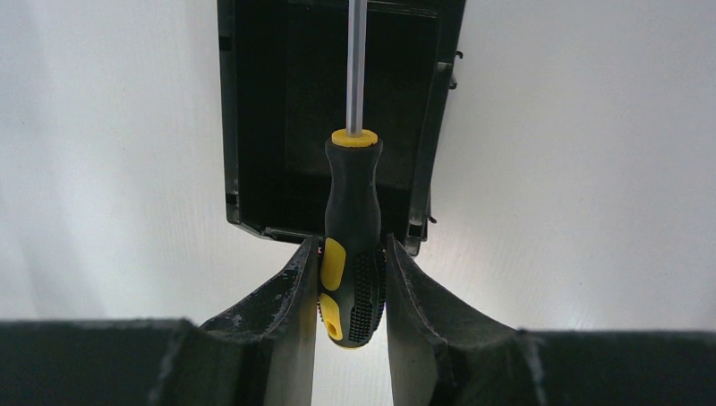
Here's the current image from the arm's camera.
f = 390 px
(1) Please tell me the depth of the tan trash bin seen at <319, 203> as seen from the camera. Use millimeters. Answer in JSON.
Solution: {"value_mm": null}
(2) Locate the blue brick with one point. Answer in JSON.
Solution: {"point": null}
(3) i need the depth for the surface at <272, 17>
Use millimeters. Answer in JSON.
Solution: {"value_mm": 229}
(4) What's the range from the camera to the black open-topped bin seen at <270, 100>, in millimeters? Answer in JSON.
Solution: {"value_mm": 251}
(5) Distance from the surface at <447, 202> to the surface at <563, 315>, in millimeters? Answer in JSON.
Solution: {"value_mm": 142}
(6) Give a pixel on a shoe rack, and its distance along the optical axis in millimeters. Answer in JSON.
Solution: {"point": null, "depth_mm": null}
